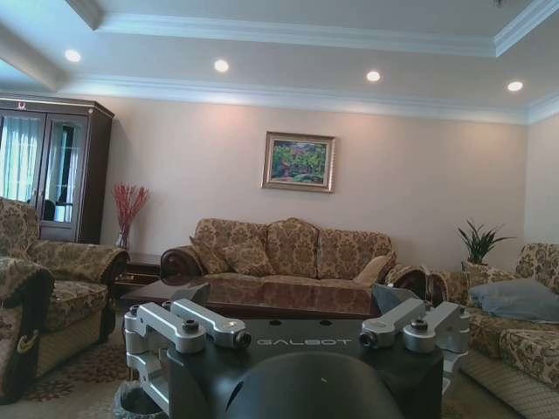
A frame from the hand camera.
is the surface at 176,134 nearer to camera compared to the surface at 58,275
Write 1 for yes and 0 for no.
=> 0
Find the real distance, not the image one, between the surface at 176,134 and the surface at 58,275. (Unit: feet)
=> 7.1
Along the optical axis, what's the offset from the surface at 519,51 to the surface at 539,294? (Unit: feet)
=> -2.2
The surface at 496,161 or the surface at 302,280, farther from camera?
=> surface at 496,161
